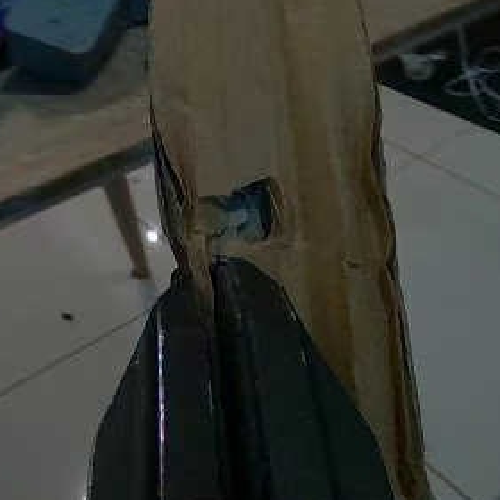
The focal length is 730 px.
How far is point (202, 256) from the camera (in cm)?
12.4
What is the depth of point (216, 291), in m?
0.111
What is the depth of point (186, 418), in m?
0.075
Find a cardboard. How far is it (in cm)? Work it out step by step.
Position in the image: (265, 91)
Opposite edges: (163, 215), (382, 184)
Size in pixels = √((382 − 163)² + (215 − 184)²) = 221 px
True size ≈ 3.9 cm
Depth = focal length × true size / size in pixels = 730 × 3.9 / 221 = 12.9 cm
